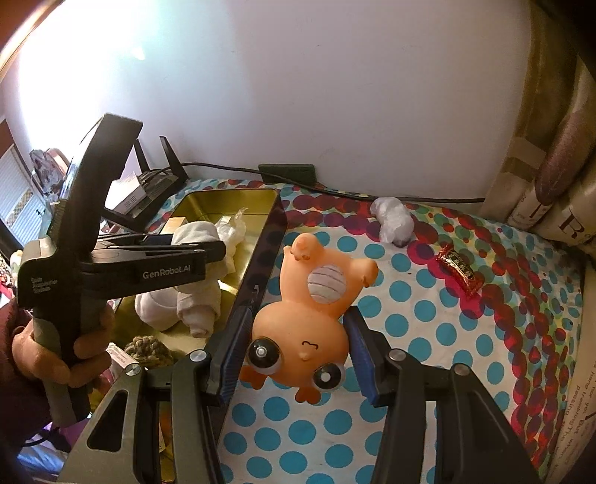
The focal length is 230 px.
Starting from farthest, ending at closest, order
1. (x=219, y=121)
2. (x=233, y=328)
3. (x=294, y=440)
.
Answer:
(x=219, y=121) > (x=294, y=440) > (x=233, y=328)

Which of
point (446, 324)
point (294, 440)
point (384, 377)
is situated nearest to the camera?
point (384, 377)

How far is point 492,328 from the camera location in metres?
0.171

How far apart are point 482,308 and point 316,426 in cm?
21.0

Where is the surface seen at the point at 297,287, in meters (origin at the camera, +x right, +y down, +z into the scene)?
(-0.004, 0.017, 0.106)

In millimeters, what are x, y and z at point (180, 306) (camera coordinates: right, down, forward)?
(-121, 53, 191)

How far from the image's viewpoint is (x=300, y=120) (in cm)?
27.9

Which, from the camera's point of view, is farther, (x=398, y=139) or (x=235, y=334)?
(x=398, y=139)

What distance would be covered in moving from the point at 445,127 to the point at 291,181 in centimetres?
24.3

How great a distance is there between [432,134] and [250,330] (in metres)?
0.295

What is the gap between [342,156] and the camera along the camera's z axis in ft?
0.993

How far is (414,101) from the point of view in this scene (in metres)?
0.207

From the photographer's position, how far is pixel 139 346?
156mm

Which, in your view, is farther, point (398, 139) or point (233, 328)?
point (398, 139)

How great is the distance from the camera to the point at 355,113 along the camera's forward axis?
24.9cm

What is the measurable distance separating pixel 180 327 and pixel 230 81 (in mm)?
338

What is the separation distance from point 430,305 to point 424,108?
0.232 m

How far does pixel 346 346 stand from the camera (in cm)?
9.8

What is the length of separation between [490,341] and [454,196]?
0.208 meters

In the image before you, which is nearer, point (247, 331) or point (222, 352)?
point (222, 352)

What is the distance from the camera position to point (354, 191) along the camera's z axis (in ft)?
1.109

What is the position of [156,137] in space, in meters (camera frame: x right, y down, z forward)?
(-0.316, -0.243, 0.361)

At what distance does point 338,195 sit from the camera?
1.062ft
